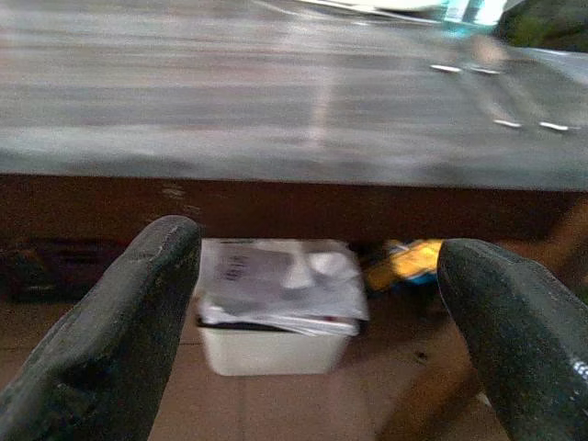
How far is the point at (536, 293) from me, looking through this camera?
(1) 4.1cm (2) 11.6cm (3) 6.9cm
3
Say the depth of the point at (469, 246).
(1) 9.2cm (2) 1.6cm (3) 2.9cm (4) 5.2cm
1
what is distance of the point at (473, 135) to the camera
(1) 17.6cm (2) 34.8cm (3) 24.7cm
3
